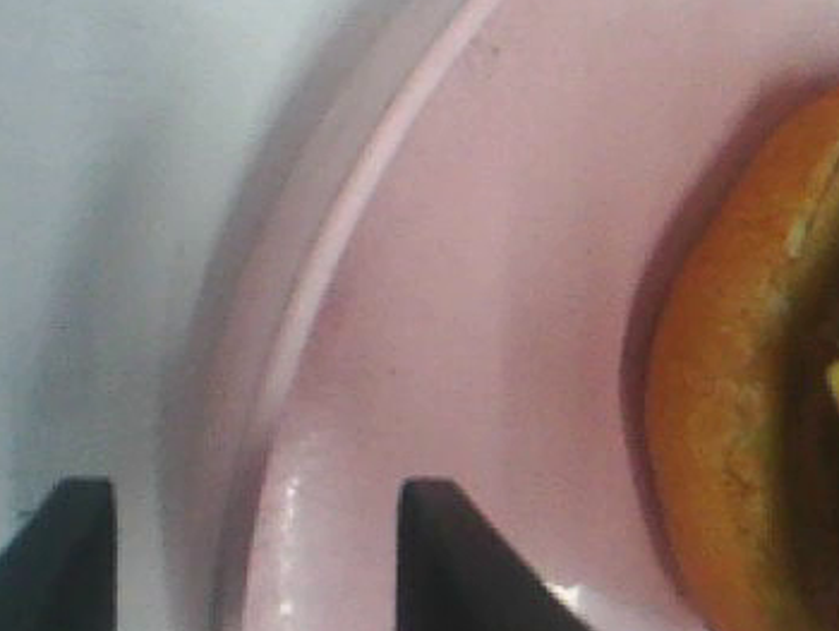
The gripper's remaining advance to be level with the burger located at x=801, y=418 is 4.4 cm.
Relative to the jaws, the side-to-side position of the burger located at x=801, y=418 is 7.5 cm to the right.
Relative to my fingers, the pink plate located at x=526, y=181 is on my right.
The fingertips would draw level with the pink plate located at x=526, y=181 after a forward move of 6.7 cm.
